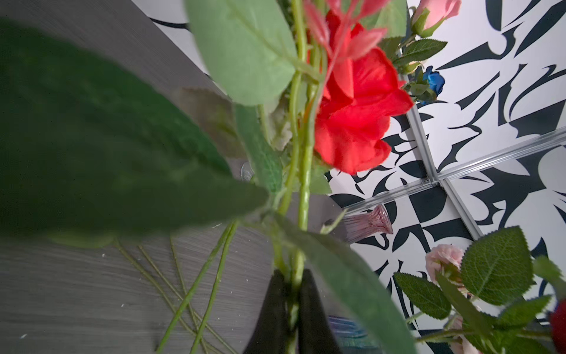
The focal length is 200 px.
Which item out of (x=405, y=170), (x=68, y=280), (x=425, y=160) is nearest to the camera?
(x=68, y=280)

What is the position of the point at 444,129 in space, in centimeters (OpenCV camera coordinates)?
(53.8, -12.9, 68.6)

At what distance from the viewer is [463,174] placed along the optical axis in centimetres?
81.6

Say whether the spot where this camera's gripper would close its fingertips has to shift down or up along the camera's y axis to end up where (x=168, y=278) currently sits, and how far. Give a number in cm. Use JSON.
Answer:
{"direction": "down", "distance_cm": 9.0}

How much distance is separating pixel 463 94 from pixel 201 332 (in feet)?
2.73

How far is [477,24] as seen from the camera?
46.4 cm

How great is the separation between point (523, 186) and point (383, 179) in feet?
1.46

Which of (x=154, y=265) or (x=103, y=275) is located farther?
(x=154, y=265)

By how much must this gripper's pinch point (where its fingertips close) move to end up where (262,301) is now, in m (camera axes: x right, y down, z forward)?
(-0.054, 0.191, 0.292)

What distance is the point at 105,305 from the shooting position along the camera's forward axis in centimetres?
21.6

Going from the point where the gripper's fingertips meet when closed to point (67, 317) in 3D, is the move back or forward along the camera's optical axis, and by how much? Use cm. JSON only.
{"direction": "forward", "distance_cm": 9.9}

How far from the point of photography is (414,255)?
2.574ft

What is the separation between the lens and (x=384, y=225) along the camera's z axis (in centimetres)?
62.5

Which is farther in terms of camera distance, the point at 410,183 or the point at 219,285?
the point at 410,183

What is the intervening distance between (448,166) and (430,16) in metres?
0.73

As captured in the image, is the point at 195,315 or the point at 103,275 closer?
the point at 103,275

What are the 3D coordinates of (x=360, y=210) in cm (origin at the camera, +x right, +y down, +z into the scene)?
(35.7, 19.3, 100.1)

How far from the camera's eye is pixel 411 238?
821mm

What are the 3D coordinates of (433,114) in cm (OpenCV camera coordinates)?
(46.6, -16.8, 64.2)

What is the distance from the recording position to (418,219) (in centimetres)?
84.0

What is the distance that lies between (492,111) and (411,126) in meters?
0.26

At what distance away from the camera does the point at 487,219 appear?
70.6 cm

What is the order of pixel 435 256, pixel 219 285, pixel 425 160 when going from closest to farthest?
pixel 219 285 → pixel 435 256 → pixel 425 160

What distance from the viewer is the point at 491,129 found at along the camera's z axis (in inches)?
27.14

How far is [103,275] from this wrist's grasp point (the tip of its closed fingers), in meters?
0.26

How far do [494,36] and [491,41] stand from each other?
0.033 ft

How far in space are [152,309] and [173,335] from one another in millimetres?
43
